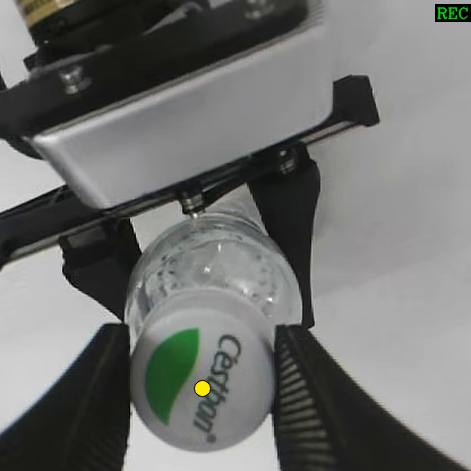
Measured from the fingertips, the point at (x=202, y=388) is 15 millimeters away.
